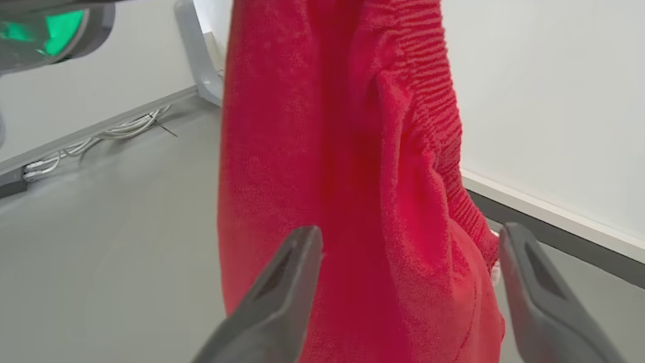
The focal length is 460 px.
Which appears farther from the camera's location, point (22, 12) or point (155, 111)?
point (155, 111)

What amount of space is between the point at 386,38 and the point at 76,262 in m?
0.76

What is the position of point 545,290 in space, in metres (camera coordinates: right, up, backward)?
(0.042, -0.021, -0.078)

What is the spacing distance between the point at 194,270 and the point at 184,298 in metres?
0.05

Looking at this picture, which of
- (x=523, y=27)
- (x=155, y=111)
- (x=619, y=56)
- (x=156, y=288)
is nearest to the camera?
(x=619, y=56)

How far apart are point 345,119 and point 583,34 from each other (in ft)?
1.46

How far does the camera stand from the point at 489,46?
0.55 metres

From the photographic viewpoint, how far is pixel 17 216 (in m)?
0.87

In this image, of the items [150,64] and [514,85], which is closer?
[514,85]

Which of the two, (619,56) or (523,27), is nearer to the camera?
(619,56)

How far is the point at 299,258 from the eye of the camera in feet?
0.32

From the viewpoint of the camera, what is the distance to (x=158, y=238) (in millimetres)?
773

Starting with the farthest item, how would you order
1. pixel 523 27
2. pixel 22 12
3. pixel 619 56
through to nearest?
pixel 523 27
pixel 619 56
pixel 22 12

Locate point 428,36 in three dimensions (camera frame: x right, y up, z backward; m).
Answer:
(0.029, 0.041, -0.126)

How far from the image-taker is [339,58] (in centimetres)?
12.8

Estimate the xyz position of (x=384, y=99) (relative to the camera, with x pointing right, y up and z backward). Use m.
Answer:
(0.017, 0.022, -0.123)

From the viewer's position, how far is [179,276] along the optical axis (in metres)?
0.69

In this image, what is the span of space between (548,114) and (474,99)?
0.11 metres

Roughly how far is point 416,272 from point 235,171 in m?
0.06

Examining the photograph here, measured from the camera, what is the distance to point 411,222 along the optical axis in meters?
0.13

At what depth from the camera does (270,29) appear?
126 millimetres

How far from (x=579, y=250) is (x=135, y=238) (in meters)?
0.68

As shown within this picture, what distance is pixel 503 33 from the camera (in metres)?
0.53
